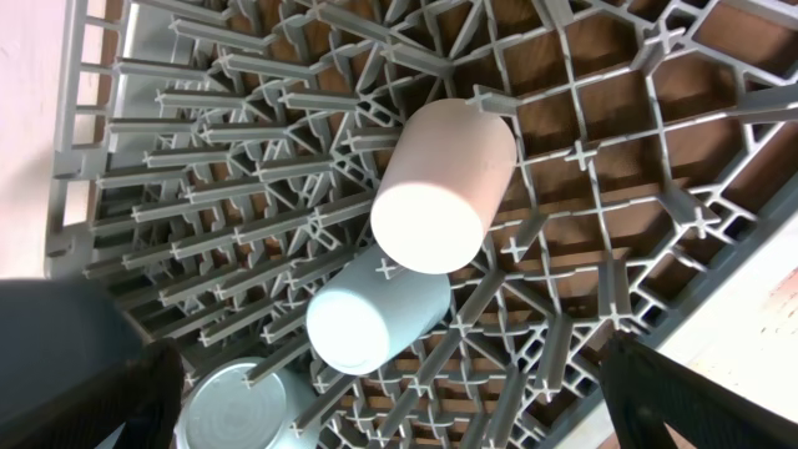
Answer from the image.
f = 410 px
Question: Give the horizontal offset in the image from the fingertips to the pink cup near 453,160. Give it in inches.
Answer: right by 1.1 inches

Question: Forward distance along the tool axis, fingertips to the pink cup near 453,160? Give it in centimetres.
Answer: 12.1 centimetres

